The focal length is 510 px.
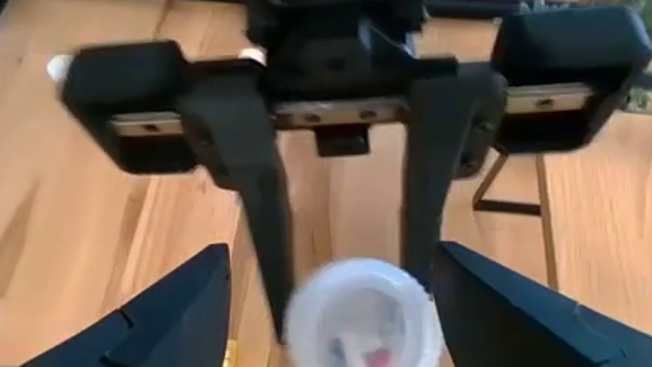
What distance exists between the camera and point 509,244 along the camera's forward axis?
44.9cm

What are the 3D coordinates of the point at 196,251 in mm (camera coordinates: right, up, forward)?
(-113, -59, 437)

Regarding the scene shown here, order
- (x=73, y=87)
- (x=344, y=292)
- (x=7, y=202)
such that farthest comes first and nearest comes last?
(x=7, y=202)
(x=73, y=87)
(x=344, y=292)

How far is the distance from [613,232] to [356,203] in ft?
0.699

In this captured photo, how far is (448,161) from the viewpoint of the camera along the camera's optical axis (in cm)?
15.6

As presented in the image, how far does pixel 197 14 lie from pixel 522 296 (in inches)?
21.79

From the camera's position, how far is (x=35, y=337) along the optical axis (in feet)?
1.302

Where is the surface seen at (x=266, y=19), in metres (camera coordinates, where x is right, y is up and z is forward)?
(-0.019, 0.052, 0.162)

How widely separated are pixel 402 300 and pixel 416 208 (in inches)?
2.21

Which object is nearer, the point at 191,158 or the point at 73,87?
the point at 73,87

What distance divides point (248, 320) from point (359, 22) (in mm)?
305

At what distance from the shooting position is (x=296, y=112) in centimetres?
16.8

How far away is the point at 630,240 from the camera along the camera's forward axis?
0.294m

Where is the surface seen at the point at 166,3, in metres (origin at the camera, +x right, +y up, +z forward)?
(-0.184, 0.206, 0.569)

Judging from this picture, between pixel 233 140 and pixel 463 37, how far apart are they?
45.5 cm

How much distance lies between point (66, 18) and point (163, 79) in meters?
0.491

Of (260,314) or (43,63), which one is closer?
(260,314)

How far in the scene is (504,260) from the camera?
44.2cm

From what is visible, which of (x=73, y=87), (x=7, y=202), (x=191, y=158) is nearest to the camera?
(x=73, y=87)

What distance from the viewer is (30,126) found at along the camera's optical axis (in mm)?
488

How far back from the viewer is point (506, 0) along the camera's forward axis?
558 mm

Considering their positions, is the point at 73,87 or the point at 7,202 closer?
the point at 73,87

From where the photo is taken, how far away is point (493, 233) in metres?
0.453
